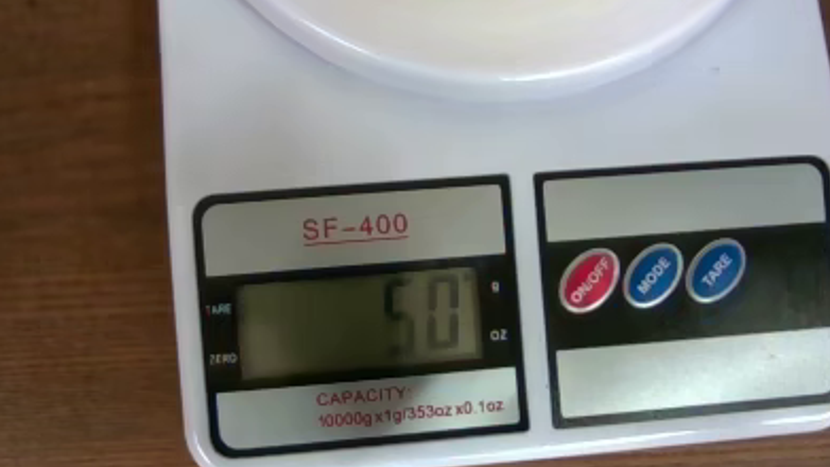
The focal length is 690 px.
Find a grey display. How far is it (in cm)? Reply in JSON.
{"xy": [395, 319], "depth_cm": 14.9}
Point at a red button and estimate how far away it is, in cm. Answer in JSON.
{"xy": [589, 279], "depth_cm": 15.2}
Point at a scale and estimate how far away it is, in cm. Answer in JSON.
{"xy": [510, 215], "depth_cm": 15.1}
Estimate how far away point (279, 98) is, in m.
0.150
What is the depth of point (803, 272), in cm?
15.4
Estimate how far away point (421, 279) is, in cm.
15.0
